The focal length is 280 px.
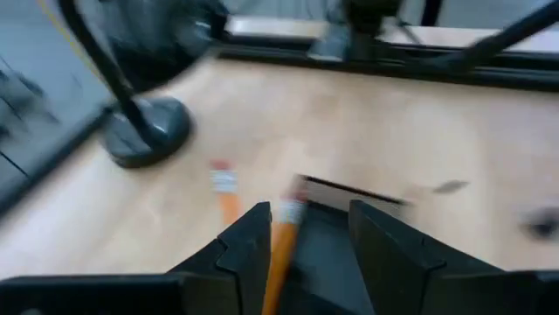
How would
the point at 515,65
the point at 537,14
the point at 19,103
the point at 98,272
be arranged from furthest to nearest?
the point at 19,103 > the point at 515,65 > the point at 537,14 > the point at 98,272

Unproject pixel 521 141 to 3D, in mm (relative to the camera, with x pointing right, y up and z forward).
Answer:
(284, 23, 331)

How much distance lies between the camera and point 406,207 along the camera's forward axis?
293 millimetres

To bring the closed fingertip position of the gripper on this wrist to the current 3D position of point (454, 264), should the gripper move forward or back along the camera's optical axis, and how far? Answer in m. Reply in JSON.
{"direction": "back", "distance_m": 0.050}

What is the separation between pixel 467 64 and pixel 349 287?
34.8 cm

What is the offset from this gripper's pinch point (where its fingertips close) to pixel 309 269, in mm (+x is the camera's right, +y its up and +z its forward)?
(16, -83, 158)

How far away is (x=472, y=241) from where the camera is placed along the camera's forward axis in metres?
0.264

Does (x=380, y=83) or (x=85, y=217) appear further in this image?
(x=380, y=83)

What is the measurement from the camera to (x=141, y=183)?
0.367m

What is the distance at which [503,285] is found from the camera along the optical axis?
0.132 feet

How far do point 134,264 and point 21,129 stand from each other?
8.054 feet

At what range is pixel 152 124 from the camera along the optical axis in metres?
0.396

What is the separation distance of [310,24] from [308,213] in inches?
17.00

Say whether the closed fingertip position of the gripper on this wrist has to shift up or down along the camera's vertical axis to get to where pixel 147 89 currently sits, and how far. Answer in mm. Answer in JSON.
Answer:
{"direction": "up", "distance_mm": 87}

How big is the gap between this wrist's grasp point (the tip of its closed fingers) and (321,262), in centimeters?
18.1

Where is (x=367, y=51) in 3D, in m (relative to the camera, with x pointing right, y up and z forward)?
(0.134, 0.171, 0.442)

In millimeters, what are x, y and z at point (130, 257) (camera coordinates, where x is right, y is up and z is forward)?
(-161, -103, 299)

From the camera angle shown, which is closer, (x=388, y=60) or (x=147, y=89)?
(x=147, y=89)

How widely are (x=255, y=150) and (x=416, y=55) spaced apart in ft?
0.983

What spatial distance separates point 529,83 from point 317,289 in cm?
39.4

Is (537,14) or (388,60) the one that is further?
(388,60)

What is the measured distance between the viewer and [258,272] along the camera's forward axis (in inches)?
3.12

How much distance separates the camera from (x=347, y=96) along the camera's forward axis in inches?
16.80

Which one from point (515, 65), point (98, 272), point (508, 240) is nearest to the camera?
point (508, 240)

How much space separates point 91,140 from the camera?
439 millimetres

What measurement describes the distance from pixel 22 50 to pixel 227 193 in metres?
3.730

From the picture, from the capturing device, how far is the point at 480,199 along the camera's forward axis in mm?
290
